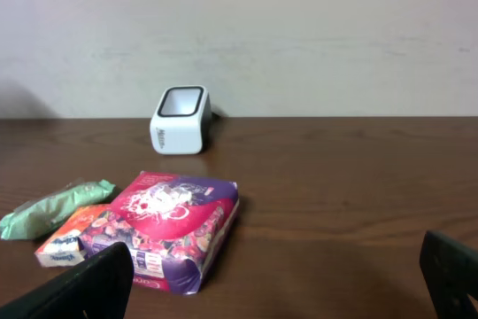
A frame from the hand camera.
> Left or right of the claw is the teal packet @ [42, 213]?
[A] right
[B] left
[B] left
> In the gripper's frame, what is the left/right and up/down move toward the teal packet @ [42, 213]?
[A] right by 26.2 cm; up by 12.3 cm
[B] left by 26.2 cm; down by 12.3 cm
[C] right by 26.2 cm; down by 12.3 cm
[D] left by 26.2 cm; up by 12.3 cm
[B] left by 26.2 cm; down by 12.3 cm
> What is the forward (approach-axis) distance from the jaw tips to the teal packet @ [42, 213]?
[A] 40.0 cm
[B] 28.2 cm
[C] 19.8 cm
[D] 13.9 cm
[C] 19.8 cm
